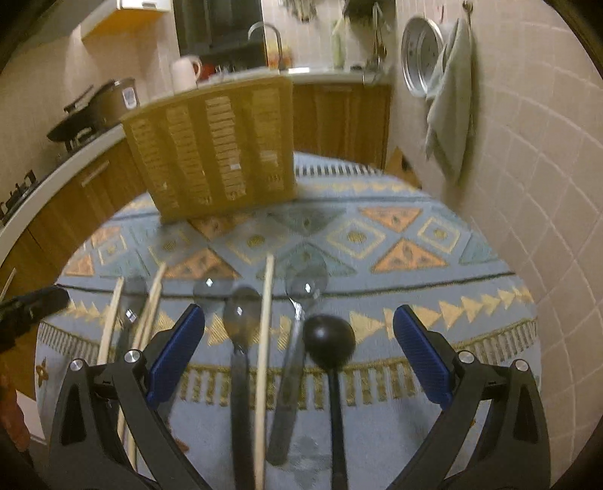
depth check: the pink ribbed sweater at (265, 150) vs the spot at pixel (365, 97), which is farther No pink ribbed sweater in view
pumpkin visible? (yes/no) No
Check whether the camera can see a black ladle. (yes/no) Yes
